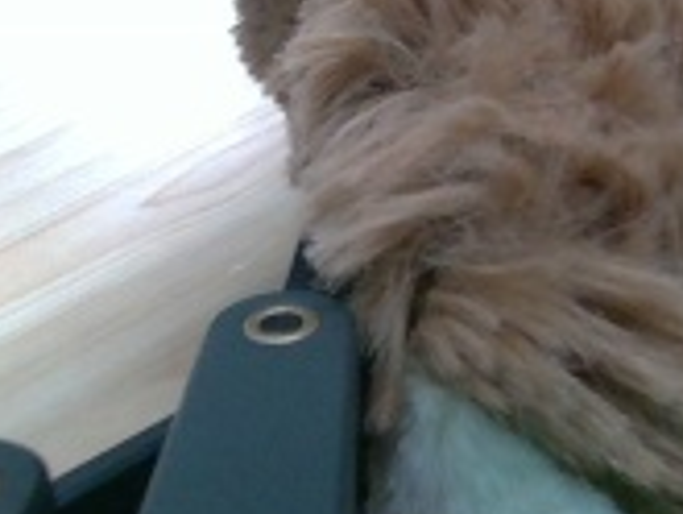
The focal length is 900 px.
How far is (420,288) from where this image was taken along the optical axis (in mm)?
79

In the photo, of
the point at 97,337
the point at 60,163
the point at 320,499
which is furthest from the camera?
the point at 60,163

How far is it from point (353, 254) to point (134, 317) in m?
0.19

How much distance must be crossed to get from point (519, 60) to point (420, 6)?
0.01 meters

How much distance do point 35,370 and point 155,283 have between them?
38 millimetres

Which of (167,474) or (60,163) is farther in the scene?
(60,163)

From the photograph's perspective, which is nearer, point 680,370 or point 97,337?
point 680,370

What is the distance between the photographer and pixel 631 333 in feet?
0.24

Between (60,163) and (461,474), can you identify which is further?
(60,163)

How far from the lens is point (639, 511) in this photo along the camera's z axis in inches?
2.74

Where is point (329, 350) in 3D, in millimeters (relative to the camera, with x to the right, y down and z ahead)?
(-1, 8, 75)

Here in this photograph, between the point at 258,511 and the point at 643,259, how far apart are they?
0.04 metres

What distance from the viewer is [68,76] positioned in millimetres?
318

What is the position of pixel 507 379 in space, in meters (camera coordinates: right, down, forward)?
(0.014, 0.010, 0.072)

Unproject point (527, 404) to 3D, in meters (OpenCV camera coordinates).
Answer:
(0.015, 0.012, 0.072)

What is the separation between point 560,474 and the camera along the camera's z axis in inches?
2.83

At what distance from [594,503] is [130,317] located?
7.99 inches

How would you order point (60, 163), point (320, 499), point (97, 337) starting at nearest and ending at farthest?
point (320, 499)
point (97, 337)
point (60, 163)

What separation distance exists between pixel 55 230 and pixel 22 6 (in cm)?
11.1

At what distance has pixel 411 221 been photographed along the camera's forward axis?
0.261ft

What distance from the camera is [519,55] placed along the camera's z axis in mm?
84

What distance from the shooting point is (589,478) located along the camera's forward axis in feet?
0.23

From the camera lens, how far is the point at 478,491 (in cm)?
7.3
